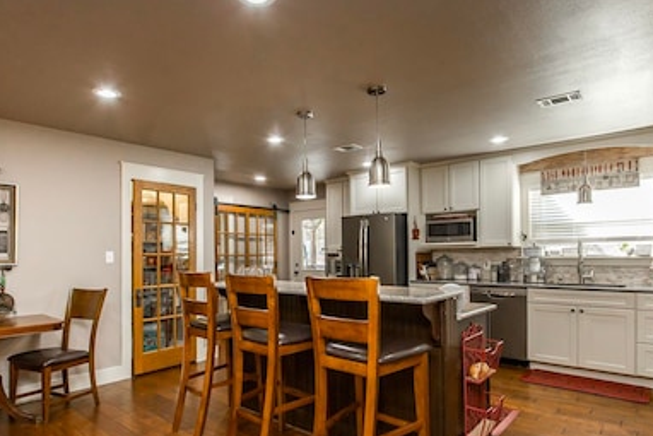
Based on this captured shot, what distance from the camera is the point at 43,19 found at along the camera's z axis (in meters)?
2.14

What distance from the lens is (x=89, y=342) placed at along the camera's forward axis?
3826mm

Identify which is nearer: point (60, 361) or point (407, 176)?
point (60, 361)

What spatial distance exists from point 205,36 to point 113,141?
2572mm

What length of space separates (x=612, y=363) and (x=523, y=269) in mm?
1342

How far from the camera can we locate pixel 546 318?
4437 millimetres

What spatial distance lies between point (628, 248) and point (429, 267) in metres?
2.14

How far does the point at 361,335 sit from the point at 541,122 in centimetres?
296

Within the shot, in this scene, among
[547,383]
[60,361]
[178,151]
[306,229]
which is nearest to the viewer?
[60,361]

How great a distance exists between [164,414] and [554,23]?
12.0 ft

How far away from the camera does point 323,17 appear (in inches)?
85.5

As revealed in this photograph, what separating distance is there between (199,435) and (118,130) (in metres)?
2.82

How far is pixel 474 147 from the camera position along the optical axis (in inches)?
194

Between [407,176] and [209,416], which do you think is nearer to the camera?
[209,416]

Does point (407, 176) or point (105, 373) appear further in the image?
point (407, 176)

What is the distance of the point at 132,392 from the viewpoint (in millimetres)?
3862

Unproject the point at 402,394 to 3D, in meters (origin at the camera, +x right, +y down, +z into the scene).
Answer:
(0.44, 1.03, 2.49)

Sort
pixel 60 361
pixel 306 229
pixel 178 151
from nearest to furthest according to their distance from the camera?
pixel 60 361 < pixel 178 151 < pixel 306 229

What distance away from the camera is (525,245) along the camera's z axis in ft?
16.7

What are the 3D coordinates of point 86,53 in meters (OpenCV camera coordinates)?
(-1.37, -0.93, 2.51)

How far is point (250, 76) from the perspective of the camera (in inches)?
112

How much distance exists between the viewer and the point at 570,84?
309cm

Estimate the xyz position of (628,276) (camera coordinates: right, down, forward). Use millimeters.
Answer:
(3127, 614, 4516)
